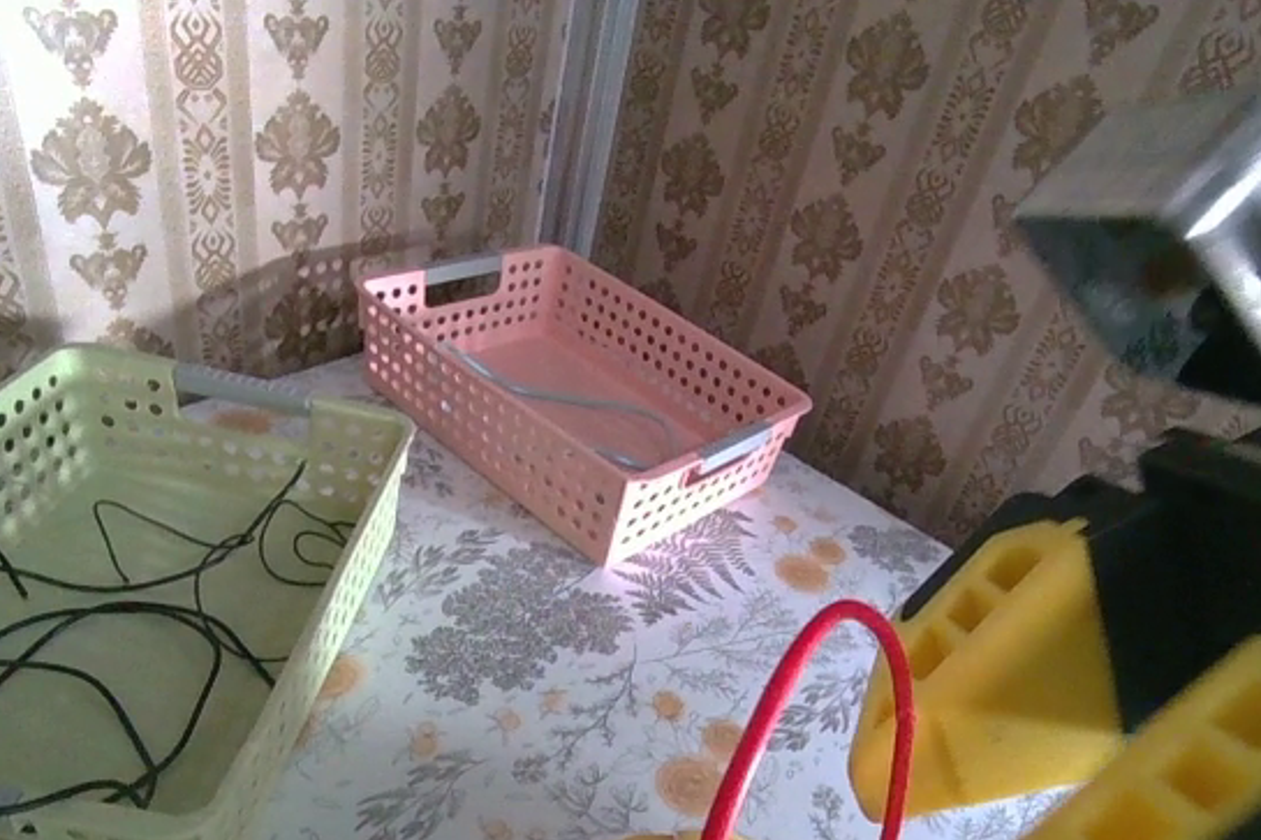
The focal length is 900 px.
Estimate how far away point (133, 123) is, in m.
0.538
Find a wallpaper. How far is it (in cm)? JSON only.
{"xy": [827, 156], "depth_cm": 72.4}
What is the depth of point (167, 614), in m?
0.473
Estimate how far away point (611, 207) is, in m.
0.867
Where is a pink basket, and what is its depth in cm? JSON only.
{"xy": [558, 329], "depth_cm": 81.8}
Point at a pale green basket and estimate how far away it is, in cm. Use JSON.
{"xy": [82, 431], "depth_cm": 53.8}
